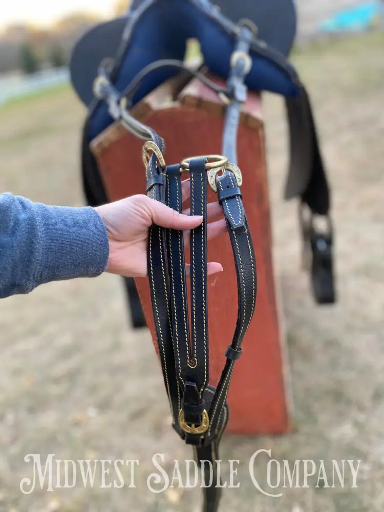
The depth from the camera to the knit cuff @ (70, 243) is 85.4 cm.
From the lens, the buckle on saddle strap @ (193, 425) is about 85.7 cm away.
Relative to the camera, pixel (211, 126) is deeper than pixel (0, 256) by 35.7 cm.
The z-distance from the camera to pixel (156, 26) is 127.6 cm.
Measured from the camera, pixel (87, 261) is 87.3 cm away.
